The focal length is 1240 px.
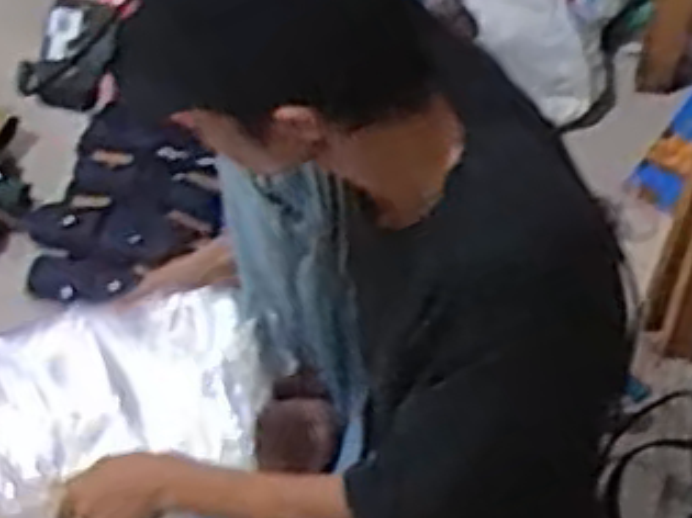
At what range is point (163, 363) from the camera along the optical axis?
3.960 ft

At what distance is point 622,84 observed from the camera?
6.238ft

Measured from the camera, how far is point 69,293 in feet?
4.697

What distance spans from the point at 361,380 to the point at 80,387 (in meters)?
0.275

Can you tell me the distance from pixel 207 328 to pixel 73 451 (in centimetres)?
18.0

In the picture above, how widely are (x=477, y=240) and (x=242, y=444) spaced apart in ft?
0.990

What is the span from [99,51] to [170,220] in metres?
0.630

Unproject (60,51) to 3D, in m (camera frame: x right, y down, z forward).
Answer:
(-0.208, -0.151, 0.898)

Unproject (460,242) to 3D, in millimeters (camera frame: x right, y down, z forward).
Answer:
(99, -14, 1088)

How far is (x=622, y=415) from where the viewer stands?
1356 millimetres

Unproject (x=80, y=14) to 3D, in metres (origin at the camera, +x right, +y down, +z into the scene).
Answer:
(-0.191, -0.177, 0.891)

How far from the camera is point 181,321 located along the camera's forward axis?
1.217m

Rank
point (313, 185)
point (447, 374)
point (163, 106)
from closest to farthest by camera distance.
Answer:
point (163, 106)
point (447, 374)
point (313, 185)

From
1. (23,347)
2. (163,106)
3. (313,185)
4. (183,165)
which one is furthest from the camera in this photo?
(183,165)

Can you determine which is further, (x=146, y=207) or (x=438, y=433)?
(x=146, y=207)

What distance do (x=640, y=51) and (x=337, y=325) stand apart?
0.856 meters

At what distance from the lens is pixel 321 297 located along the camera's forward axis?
119.6cm

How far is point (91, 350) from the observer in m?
1.197

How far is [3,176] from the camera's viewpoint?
5.008ft

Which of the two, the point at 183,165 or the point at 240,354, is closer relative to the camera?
the point at 240,354

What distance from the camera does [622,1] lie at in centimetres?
180.3

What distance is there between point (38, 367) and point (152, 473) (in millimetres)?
179

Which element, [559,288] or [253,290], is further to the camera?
[253,290]
